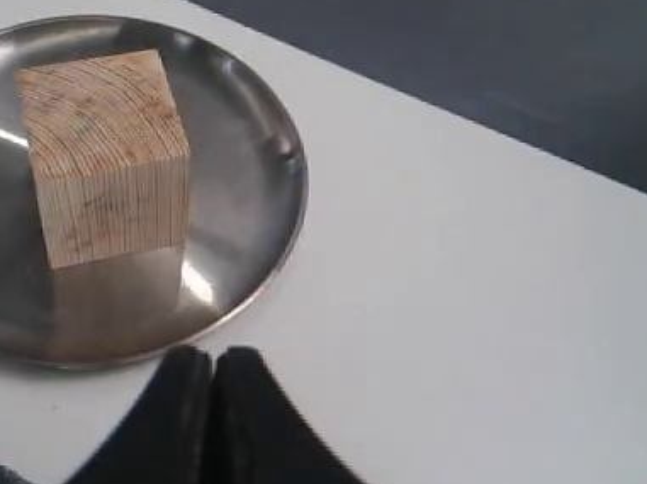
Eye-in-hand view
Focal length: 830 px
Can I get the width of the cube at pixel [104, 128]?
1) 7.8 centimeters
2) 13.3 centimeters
1)
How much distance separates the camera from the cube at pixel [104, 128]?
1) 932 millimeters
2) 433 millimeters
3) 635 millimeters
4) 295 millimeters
2)
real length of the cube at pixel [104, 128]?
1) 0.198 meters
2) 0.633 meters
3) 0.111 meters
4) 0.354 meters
3)
